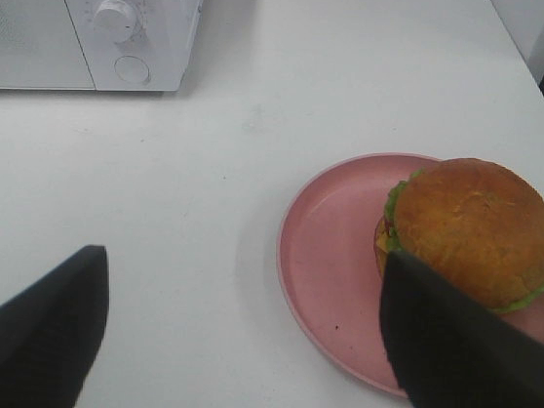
> Assuming the round button at (131, 68) and the burger were identical in real size, which would cover more pixels, the round button at (131, 68) or the burger?
the burger
> If a wiper moved rightward across the whole photo, which would it pass later, the round dial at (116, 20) or the burger?
the burger
> A gripper sweeps horizontally across the image from the left edge to the right edge. Which does it pass first, the round button at (131, 68) or the burger?
the round button
> Suppose a radar at the camera lens pinged once. Would the echo off the burger arrive before the echo off the round button at (131, 68)?
yes
> Which side of centre would the round dial appear on in a copy of this photo wrongly mirrored left-to-right once, left or right?
right
